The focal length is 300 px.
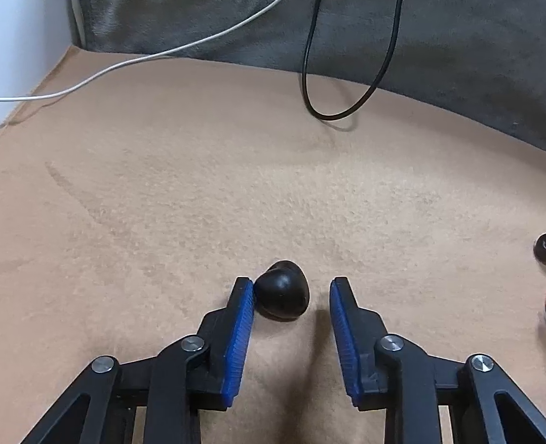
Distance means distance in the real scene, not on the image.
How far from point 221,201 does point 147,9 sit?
18.8 centimetres

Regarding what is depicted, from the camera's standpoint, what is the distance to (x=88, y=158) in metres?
0.154

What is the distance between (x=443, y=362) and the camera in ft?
0.228

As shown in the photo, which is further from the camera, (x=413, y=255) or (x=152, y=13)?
(x=152, y=13)

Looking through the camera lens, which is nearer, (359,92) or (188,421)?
(188,421)

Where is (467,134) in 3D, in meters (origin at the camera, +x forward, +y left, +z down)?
(0.228, -0.177, -0.079)

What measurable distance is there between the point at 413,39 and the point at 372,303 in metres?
0.212

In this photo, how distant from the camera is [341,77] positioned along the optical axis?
23.8cm

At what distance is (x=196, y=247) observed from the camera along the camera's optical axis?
136mm

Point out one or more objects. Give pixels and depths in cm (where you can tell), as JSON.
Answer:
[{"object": "grey cushion", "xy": [463, 20], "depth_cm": 17.1}, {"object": "white cable", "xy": [101, 73]}, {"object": "dark plum", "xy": [282, 290], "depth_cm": 11.5}]

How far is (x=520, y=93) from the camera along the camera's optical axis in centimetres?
20.9

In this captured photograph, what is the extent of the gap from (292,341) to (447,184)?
0.493ft

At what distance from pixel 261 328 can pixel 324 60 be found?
214 millimetres

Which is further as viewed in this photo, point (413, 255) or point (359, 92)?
point (359, 92)

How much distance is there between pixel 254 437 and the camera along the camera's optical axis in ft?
0.306

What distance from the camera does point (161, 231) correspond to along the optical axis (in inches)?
5.39

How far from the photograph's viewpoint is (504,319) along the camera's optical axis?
13.2cm

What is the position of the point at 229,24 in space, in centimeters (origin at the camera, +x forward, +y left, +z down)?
(20.9, 3.8, -16.0)
